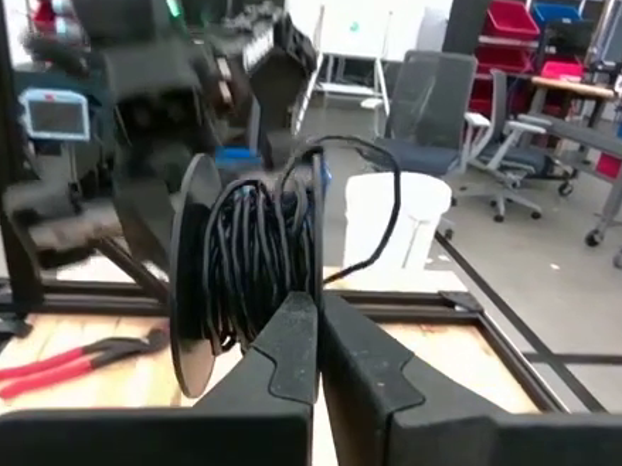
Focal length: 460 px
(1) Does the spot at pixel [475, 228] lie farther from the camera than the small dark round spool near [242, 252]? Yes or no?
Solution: yes
